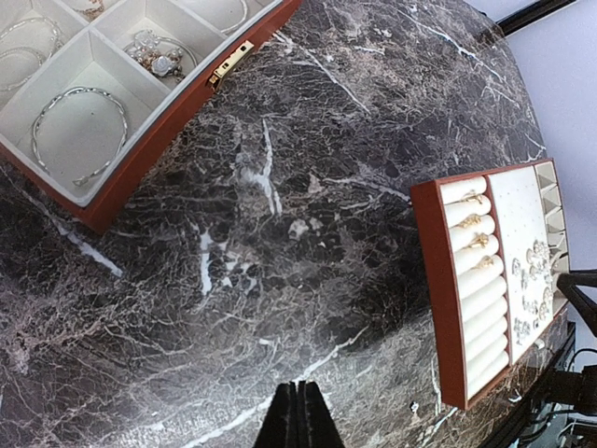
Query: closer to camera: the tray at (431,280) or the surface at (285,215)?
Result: Should be the tray at (431,280).
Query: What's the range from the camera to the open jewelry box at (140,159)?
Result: About 14.5 cm.
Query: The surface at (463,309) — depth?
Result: Roughly 17.1 cm from the viewpoint.
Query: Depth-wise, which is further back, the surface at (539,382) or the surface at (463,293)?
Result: Probably the surface at (539,382).
